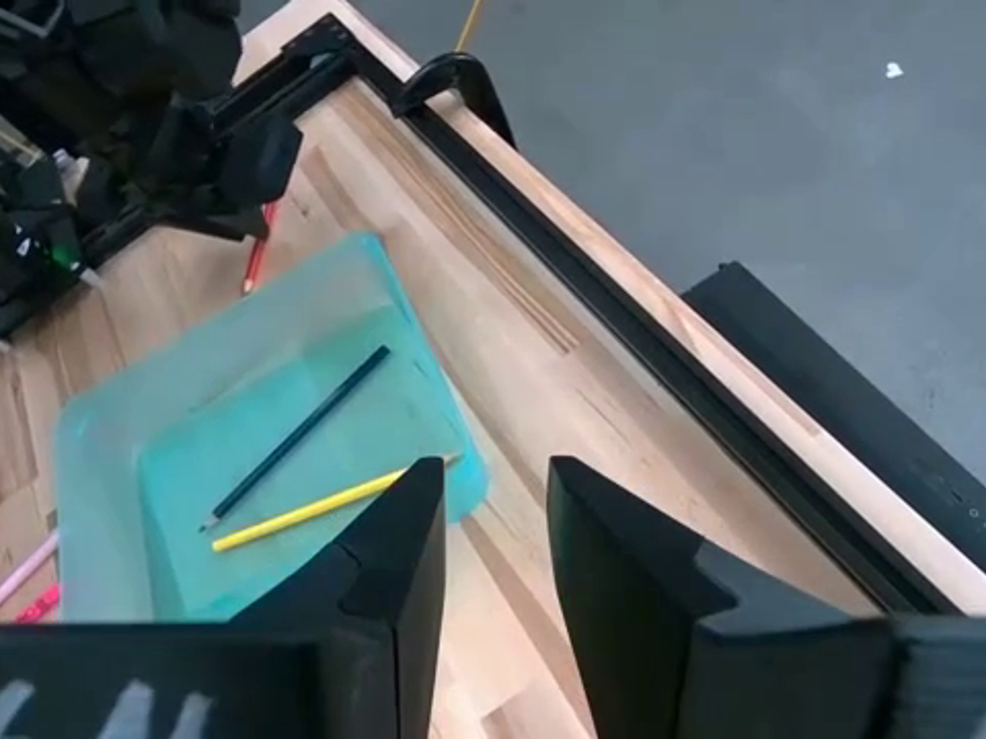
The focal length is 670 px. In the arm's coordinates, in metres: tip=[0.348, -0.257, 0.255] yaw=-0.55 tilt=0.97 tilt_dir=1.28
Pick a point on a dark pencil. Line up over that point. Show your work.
Dark pencil: pixel (366, 368)
Spot straight below the gripper: (652, 685)
Gap right in the picture ≈ -0.158 m
Gap up in the picture ≈ 0.207 m
Picture right, in the arm's axes = (cos(yaw), sin(yaw)) = (cos(-0.55), sin(-0.55)) = (0.853, -0.523)
Picture up, in the arm's axes = (-sin(yaw), cos(yaw)) = (0.523, 0.853)
Move = gap right × picture right + gap up × picture up = -0.158 × (0.853, -0.523) + 0.207 × (0.523, 0.853) = (-0.027, 0.259) m
New position = tip + move = (0.348, -0.257) + (-0.027, 0.259) = (0.321, 0.002) m
Length of the move = √((-0.027)² + 0.259²) = 0.260 m
Lined up before moving (within 0.02 m)? 0.260 ≥ 0.02, so no
